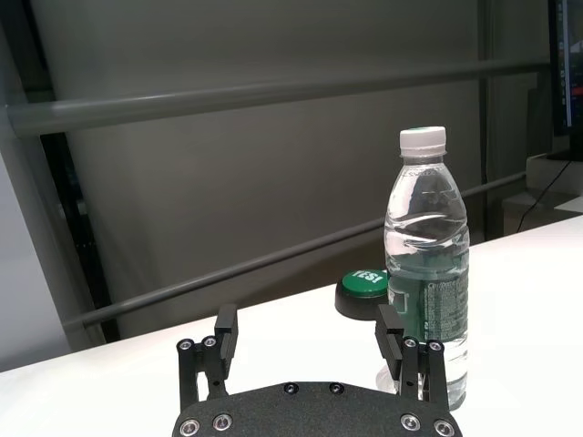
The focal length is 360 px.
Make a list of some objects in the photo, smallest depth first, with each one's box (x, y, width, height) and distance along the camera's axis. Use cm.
1. clear plastic water bottle: [384, 127, 85, 283]; 25.7 cm
2. green push button: [335, 269, 53, 51]; 43.9 cm
3. black computer monitor: [548, 0, 35, 160]; 79.6 cm

